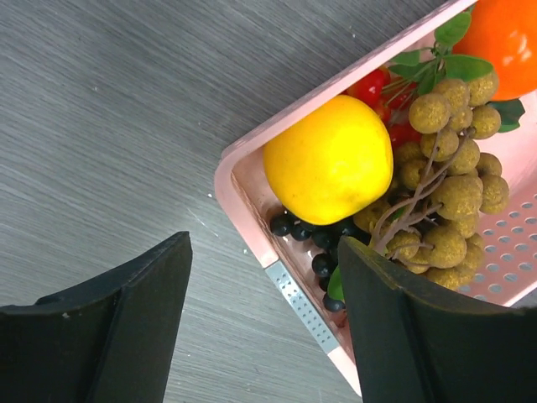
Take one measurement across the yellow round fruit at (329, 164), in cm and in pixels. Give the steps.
True span ≈ 7.4 cm
Endpoints: (279, 199), (385, 128)
Span in the image = √((385 − 279)² + (199 − 128)²) = 128 px
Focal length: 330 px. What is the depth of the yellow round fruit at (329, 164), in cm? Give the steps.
Distance from the camera = focal length × true span / span in the image = 330 × 7.4 / 128 = 19.1 cm
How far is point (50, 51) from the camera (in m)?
0.20
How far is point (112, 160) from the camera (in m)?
0.23
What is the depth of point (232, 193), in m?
0.17
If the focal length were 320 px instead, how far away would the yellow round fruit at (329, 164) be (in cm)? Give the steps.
Distance from the camera = focal length × true span / span in the image = 320 × 7.4 / 128 = 18.5 cm
